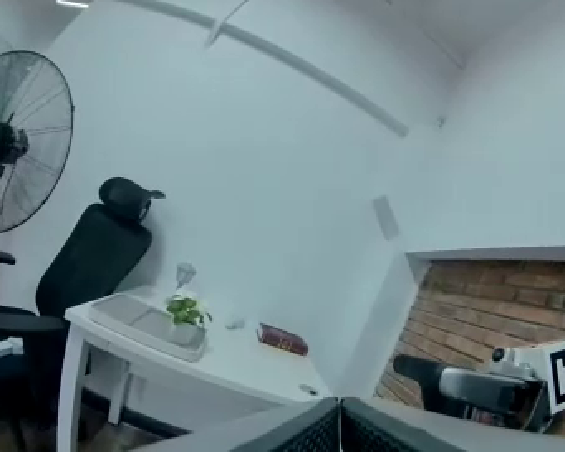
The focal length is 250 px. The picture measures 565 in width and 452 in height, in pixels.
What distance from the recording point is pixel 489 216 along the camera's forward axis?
69.9 cm

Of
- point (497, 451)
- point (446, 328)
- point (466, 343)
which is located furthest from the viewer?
point (446, 328)

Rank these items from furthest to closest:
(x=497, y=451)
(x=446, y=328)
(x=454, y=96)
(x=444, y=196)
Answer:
(x=454, y=96)
(x=444, y=196)
(x=446, y=328)
(x=497, y=451)

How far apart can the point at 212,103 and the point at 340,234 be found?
923mm

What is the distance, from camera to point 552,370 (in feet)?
0.381

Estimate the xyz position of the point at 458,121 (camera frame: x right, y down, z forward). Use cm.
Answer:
(97.6, -65.9, 122.2)

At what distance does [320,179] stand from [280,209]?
25.7cm

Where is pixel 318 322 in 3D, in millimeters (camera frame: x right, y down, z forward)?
(171, 472, 1158)

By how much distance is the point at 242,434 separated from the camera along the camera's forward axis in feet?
0.204

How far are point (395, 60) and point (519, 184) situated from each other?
122.1cm

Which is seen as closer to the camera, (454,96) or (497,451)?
(497,451)

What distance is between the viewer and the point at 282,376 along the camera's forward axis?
697 mm

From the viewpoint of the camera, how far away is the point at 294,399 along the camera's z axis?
1.860 feet

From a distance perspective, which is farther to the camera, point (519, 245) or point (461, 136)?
point (461, 136)

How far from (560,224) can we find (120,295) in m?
1.296

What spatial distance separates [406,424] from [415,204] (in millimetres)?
1284

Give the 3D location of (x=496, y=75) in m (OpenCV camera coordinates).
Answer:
(1.124, -0.930, 1.034)

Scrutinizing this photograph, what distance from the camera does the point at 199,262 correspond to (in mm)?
1142

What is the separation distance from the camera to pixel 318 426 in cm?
7.0

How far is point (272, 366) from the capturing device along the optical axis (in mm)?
752

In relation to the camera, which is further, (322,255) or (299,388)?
(322,255)

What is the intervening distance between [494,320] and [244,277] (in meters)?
1.042

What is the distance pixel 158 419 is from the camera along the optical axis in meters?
0.995
